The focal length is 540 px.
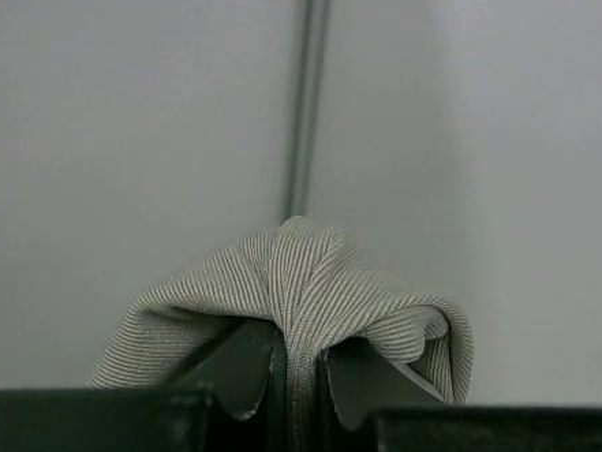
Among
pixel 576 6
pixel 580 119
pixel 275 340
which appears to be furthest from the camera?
pixel 580 119

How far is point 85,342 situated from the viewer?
1.575ft

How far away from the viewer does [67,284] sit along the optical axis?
436 mm

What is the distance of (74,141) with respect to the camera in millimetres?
394

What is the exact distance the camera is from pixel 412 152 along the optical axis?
64.7cm

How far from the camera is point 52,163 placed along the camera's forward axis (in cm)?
38.4

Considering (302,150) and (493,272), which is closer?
(493,272)

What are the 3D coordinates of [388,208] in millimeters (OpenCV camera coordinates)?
(114, -23, 696)

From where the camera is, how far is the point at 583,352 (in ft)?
2.17

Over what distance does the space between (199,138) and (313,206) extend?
0.810 ft

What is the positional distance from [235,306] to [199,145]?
17.90 inches

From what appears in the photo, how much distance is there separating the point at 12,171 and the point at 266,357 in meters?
0.33

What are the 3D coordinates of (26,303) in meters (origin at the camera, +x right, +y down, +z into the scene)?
(-0.209, 0.059, 0.402)

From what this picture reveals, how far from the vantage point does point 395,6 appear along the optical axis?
22.86 inches

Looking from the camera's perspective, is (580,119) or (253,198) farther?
(253,198)

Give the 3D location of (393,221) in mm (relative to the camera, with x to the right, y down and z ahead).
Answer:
(122, -5, 702)

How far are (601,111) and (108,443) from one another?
60.9 centimetres

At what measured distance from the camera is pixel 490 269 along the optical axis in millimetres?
670

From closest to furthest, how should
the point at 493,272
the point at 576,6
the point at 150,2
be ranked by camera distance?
the point at 150,2 → the point at 576,6 → the point at 493,272

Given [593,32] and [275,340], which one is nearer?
[275,340]

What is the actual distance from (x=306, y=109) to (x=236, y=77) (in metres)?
0.14

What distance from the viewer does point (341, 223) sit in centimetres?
73.8

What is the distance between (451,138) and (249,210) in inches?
10.44
